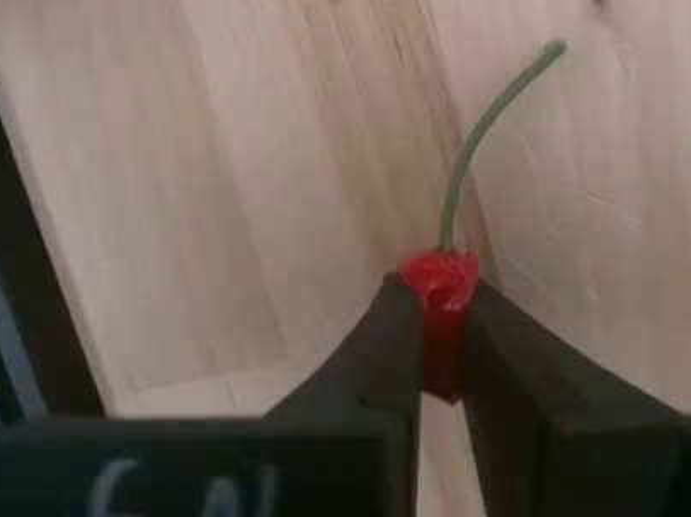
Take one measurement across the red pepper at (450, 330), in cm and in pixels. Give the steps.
Physical size ≈ 2.4 cm
Endpoints: (436, 250), (461, 386)
Size in the image = √((461 - 436)² + (386 - 250)²) = 138 px
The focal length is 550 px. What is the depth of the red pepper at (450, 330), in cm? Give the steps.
Depth = focal length × physical size / size in the image = 550 × 2.4 / 138 = 9.6 cm
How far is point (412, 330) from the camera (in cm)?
7.6
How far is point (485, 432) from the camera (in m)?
0.085
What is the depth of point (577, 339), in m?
0.105
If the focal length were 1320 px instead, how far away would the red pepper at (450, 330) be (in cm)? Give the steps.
Depth = focal length × physical size / size in the image = 1320 × 2.4 / 138 = 23.0 cm
